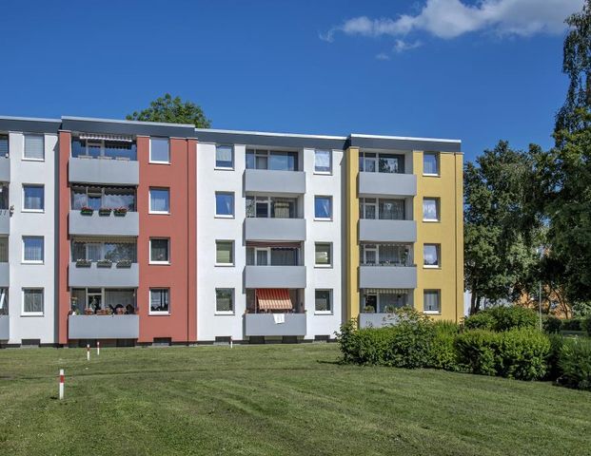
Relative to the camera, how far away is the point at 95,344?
40.2 m

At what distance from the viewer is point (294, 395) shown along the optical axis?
1596 centimetres

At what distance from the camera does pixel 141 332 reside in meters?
40.4

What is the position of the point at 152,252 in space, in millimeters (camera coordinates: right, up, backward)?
(-7932, -1348, -41375)

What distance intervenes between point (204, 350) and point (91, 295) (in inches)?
333

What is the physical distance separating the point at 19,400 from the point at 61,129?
2649 centimetres

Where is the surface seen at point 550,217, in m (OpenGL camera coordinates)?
(11.51, 0.49, -33.59)

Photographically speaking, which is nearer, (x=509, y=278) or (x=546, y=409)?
(x=546, y=409)

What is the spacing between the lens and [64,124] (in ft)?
131

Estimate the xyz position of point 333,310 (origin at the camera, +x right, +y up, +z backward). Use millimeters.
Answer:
(2259, -4885, -44188)

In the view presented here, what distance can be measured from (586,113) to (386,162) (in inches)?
595

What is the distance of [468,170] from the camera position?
55688 mm

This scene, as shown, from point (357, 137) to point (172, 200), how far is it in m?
11.6

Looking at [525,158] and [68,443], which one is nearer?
[68,443]

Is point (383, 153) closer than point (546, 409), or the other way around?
point (546, 409)

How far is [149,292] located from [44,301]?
18.3 feet

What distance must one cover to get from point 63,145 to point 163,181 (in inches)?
221

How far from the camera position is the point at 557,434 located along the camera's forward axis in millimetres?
12688

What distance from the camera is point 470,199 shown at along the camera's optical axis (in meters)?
54.7

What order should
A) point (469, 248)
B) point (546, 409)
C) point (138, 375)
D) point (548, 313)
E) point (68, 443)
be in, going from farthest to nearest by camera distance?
point (548, 313)
point (469, 248)
point (138, 375)
point (546, 409)
point (68, 443)

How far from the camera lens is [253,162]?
43.8 m

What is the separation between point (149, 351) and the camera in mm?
35750

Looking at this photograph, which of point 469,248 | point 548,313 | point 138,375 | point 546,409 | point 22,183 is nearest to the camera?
point 546,409
